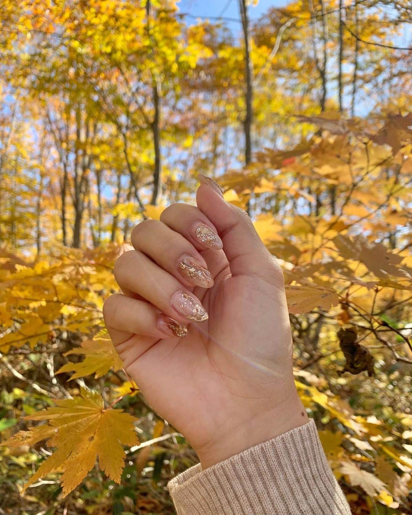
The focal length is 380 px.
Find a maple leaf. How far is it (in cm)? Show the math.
Pixel: (80, 438)
Opposite edges: (3, 444), (134, 430)
Apparent size = √((134 - 3)² + (444 - 430)²) = 132 px
Actual size ≈ 11.0 cm
Depth = focal length × actual size / apparent size = 380 × 11.0 / 132 = 31.7 cm
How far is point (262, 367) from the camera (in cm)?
30.9
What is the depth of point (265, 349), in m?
0.32
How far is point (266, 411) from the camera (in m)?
0.30
